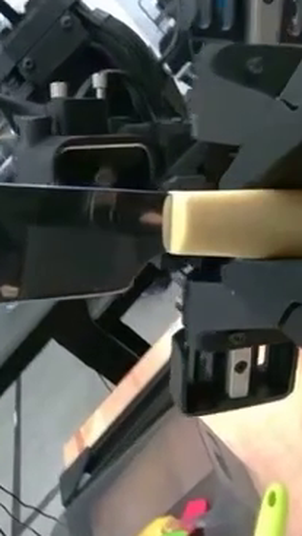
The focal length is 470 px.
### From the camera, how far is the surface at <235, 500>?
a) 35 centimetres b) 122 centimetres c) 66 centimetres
a

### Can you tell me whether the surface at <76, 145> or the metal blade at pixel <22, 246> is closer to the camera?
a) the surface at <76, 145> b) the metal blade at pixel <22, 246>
b

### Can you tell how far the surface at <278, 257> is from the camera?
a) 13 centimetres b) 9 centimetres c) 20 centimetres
b

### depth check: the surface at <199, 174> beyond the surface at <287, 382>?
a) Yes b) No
b

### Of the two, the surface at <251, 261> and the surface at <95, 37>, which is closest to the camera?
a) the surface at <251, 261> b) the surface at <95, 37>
a

